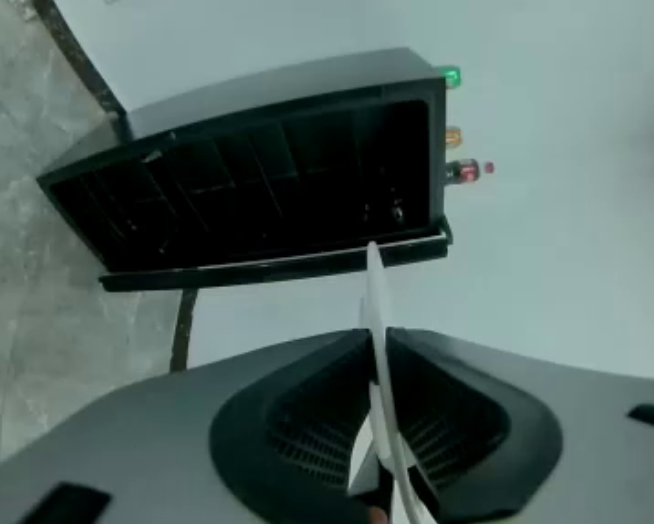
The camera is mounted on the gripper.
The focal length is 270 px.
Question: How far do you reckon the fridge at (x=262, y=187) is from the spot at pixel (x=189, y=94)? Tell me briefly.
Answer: Around 13.9 in.

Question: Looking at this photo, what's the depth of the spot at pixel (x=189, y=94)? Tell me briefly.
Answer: Approximately 25.5 in.

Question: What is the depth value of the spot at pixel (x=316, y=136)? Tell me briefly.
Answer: Maybe 28.4 in.

